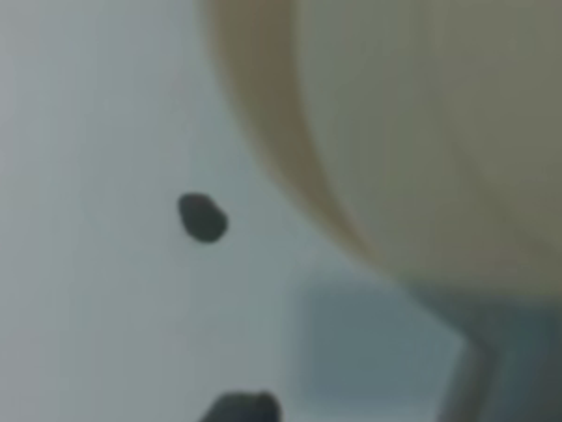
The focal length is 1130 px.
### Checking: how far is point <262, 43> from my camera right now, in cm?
17.3 cm

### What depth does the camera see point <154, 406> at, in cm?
18.8 cm

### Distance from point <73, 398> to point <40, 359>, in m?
0.008 m

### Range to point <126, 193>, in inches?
7.1 in

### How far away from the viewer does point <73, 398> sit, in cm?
18.9 cm

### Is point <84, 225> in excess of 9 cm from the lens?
Yes

